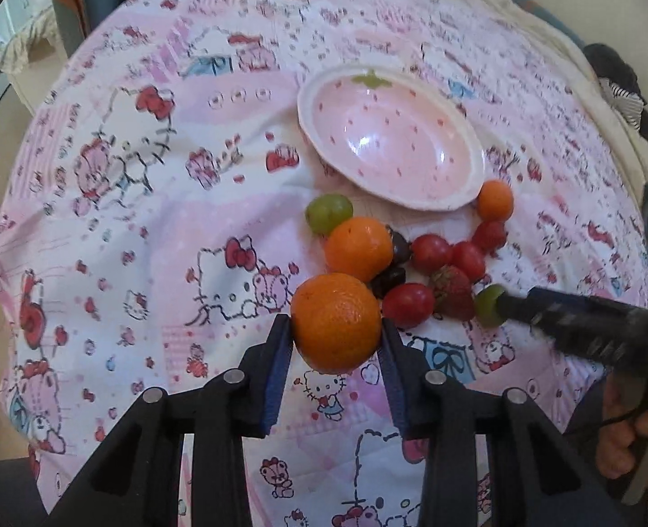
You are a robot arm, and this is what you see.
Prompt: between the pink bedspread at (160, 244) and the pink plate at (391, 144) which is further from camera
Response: the pink plate

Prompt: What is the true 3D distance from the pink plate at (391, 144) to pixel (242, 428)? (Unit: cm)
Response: approximately 26.4 centimeters

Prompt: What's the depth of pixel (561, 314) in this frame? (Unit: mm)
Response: approximately 112 millimeters

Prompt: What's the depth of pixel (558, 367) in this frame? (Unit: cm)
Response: approximately 17.4 centimeters

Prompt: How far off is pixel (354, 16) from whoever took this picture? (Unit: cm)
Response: approximately 32.3 centimeters

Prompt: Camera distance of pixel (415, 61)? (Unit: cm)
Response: approximately 28.7 centimeters

